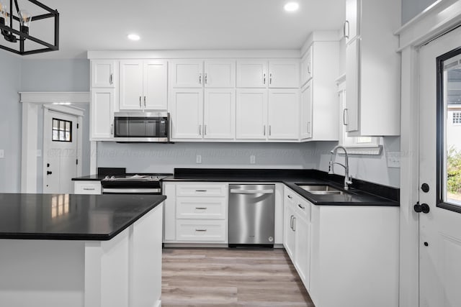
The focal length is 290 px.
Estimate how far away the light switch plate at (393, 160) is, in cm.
214.4
